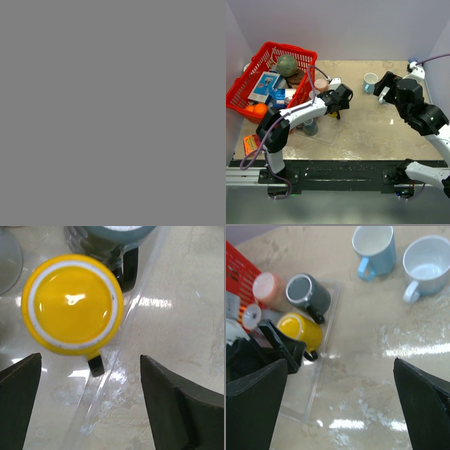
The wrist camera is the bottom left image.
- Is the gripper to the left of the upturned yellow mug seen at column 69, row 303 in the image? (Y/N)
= N
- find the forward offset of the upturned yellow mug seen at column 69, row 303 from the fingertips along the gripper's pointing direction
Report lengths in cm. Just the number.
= 4
